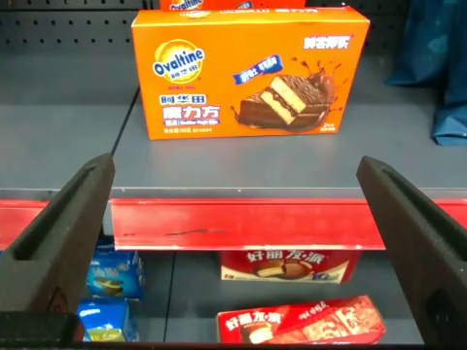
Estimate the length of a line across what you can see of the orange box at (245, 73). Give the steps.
Physical size: about 21.2 cm
Opposite edges: (138, 75), (354, 71)
Size in the image = sqrt((354 - 138)^2 + (75 - 71)^2) = 216 px
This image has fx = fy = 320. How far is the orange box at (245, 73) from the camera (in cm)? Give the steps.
Distance from the camera = focal length * physical size / size in the image = 320 * 21.2 / 216 = 31.4 cm
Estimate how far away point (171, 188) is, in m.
0.264
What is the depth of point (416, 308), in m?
0.088
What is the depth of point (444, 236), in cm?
8.6
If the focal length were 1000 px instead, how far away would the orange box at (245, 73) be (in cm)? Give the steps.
Distance from the camera = focal length * physical size / size in the image = 1000 * 21.2 / 216 = 98.1 cm
